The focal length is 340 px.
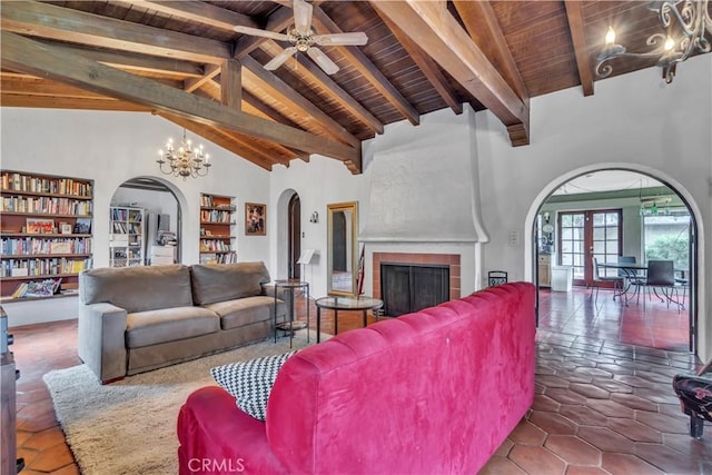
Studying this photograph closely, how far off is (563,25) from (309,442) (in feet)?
13.3

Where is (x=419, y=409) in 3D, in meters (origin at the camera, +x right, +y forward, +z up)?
(0.23, 1.24, -0.63)

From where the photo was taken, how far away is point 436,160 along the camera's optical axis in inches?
194

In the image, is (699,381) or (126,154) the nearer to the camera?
(699,381)

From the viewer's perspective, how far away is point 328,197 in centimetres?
690

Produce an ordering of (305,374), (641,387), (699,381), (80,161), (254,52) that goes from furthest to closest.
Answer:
(80,161) → (254,52) → (641,387) → (699,381) → (305,374)

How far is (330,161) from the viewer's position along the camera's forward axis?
6.80 m

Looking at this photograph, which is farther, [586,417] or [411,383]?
[586,417]

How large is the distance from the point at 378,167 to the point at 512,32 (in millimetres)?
2618

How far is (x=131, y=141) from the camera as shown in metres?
5.78

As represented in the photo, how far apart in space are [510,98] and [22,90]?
5892 millimetres

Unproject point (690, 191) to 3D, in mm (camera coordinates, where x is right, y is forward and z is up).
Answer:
(3414, 3477, 466)

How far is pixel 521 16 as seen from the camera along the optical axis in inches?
126

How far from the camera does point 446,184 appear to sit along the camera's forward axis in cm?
483

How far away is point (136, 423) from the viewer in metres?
2.24

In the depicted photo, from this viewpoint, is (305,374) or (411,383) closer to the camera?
(305,374)

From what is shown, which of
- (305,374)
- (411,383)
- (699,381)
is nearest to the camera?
(305,374)

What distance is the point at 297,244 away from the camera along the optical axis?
9.66 m

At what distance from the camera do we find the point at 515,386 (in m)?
2.11

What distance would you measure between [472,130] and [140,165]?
215 inches

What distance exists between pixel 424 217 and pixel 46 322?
5.73m

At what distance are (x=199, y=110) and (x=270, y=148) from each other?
348 centimetres

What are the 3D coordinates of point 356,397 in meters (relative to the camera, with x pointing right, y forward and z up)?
(0.00, 0.99, -0.47)
